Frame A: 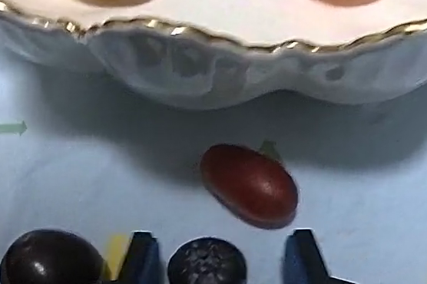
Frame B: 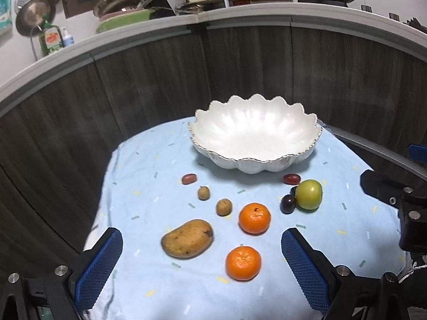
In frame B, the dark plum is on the right.
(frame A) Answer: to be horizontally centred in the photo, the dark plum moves right.
